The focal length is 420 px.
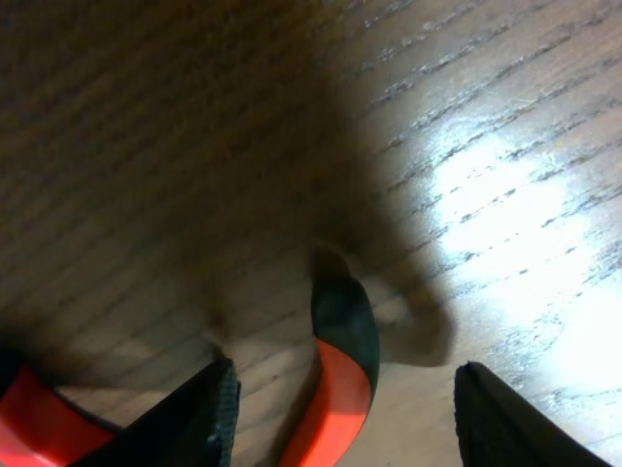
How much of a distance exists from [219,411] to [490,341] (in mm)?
63

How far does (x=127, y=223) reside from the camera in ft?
0.255

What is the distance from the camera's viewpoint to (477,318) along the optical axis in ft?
0.305

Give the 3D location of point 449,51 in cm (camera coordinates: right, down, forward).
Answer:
(2.2, -2.9, 6.5)

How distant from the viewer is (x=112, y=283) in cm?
8.4

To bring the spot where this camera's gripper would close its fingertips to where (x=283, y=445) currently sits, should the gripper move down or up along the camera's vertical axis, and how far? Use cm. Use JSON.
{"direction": "down", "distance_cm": 2.2}

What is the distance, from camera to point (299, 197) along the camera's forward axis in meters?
0.077

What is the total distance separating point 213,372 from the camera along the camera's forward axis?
3.35 inches

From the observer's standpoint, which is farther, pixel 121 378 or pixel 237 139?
pixel 121 378

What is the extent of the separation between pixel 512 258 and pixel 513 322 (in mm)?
18

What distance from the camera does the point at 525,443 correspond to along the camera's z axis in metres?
0.058

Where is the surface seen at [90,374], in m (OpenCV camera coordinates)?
(-0.048, 0.031, 0.095)

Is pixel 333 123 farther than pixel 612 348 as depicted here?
No

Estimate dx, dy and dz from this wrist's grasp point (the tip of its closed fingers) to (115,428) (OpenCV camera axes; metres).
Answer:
(-0.054, 0.013, 0.010)

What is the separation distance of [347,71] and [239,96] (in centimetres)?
1.8

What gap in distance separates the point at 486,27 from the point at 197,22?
0.144ft

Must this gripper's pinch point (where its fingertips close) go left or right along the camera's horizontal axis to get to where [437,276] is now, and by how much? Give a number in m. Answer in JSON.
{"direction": "right", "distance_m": 0.019}

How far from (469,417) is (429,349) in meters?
0.019

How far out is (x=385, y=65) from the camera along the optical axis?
6.6 cm

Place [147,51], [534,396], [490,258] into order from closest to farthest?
[147,51] < [490,258] < [534,396]

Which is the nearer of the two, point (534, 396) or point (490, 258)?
point (490, 258)

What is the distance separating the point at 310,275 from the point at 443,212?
1.15 inches

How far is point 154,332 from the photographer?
9.0cm

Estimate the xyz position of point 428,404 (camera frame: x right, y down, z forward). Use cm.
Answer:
(3.1, 4.4, 10.7)

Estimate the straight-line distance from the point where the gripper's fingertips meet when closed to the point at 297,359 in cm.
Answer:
1.2

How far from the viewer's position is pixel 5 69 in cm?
6.5

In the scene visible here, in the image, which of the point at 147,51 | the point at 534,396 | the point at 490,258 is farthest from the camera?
the point at 534,396
